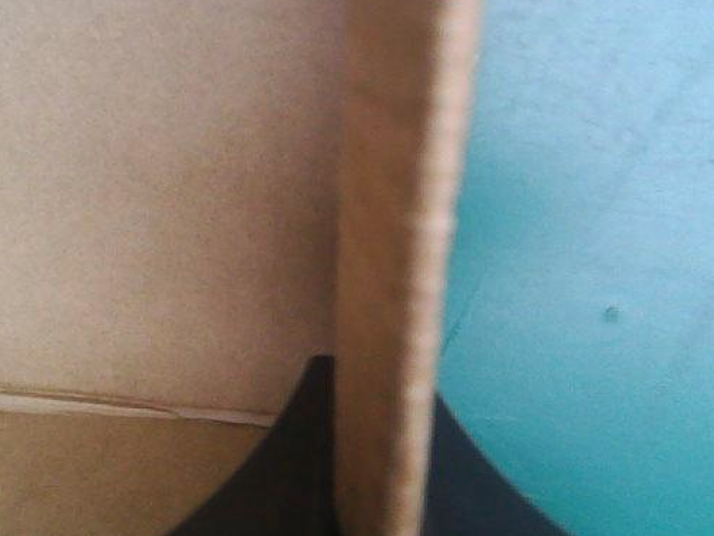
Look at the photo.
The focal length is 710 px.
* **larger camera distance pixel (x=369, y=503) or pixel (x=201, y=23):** pixel (x=201, y=23)
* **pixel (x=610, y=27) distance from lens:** 147 mm
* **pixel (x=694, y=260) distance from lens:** 164 mm
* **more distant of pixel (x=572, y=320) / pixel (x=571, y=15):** pixel (x=572, y=320)
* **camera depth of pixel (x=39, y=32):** 148 mm
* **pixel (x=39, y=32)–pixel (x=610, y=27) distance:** 120 mm
